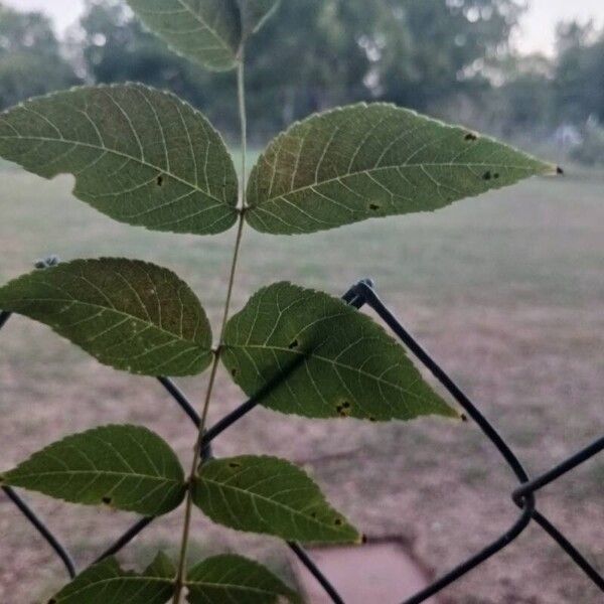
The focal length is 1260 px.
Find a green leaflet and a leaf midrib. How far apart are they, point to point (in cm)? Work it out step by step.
Green leaflet: pixel (372, 170), depth ≈ 29.6 cm
Leaf midrib: pixel (387, 168), depth ≈ 29.5 cm
Gap across the image ≈ 0.3 cm
Depth gap = 29.6 − 29.5 = 0.1 cm
Total distance = √(gap across the image² + depth gap²) = √(0.3² + 0.1²) = 0.3 cm
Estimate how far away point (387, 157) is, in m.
0.29
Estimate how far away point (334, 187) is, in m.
0.30
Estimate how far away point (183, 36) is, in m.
0.31
